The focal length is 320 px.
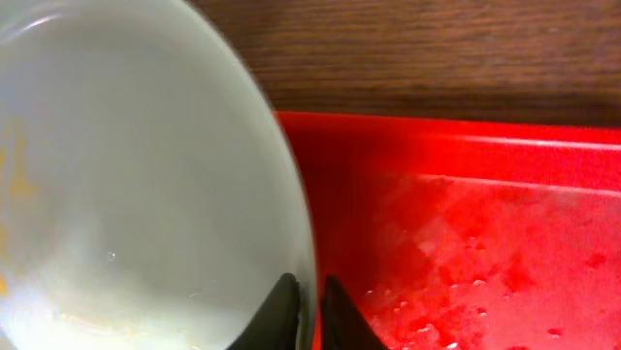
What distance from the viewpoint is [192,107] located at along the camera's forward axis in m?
0.105

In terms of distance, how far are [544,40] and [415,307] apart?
3.74 inches

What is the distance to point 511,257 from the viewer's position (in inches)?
3.85

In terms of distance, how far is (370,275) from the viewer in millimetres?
108

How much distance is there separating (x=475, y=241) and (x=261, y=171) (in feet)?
0.237

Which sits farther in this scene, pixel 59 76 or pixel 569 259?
pixel 59 76

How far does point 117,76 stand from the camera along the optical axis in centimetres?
10.9

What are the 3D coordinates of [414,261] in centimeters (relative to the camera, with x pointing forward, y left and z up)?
(10.5, -3.6, -2.9)

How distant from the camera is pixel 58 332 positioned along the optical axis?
127mm

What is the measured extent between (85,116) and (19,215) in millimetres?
52

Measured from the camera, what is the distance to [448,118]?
104mm

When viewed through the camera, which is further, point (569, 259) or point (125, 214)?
point (125, 214)

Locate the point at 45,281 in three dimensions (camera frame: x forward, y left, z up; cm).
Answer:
(12.5, 10.6, -4.3)

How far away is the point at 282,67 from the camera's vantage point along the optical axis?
0.119m

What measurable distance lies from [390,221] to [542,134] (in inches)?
1.95

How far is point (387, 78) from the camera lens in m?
0.110

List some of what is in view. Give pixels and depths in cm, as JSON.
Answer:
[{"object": "tray", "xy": [466, 214], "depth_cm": 10.1}, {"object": "mint-blue plate", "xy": [126, 176], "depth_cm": 11.3}]
